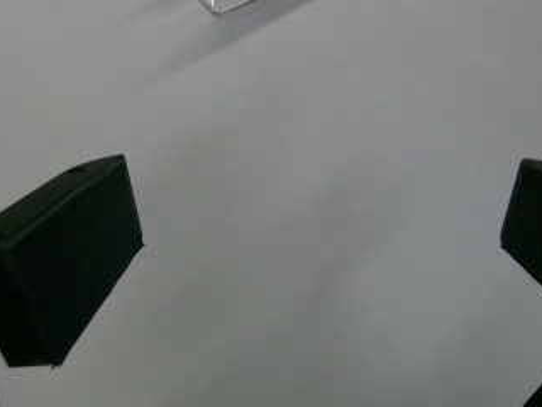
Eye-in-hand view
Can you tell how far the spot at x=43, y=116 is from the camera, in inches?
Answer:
9.2 in
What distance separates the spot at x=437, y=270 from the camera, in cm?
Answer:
18.4 cm
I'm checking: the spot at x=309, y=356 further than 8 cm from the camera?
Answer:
yes
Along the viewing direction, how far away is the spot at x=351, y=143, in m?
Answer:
0.218 m
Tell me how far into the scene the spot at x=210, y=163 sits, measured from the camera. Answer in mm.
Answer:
216 mm
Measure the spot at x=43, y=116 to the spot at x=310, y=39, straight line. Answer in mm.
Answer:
179 mm
